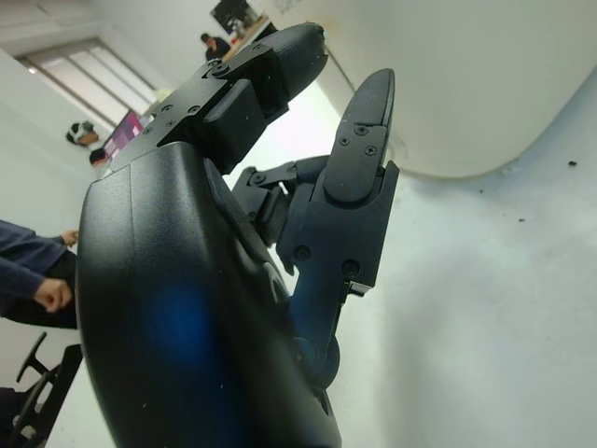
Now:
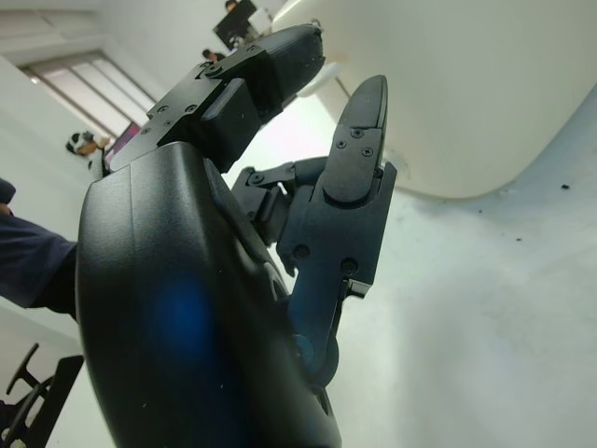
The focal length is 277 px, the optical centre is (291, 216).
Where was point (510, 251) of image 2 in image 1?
[512, 233]
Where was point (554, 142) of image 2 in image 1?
[561, 116]
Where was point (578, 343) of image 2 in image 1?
[583, 329]
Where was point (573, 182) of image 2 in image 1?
[580, 158]
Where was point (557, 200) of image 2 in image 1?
[562, 178]
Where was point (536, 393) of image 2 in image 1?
[536, 382]
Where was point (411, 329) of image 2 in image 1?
[406, 316]
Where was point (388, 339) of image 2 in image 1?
[382, 325]
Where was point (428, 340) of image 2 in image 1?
[423, 326]
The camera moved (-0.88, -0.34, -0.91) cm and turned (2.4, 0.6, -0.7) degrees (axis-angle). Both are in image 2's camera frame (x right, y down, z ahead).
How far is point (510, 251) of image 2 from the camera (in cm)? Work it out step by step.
Match in image 1: (512, 233)
Lens distortion: small
With the camera's turn undone = (512, 233) rotated by (-2.4, -0.6, 0.7) degrees = (508, 247)
Disparity in y = 247 - 251 = -4 px, too small to triangulate
Depth ≈ 15.9 cm
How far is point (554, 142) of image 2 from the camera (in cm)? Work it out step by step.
Match in image 1: (561, 116)
Lens distortion: too large to triangulate
Depth ≈ 18.0 cm
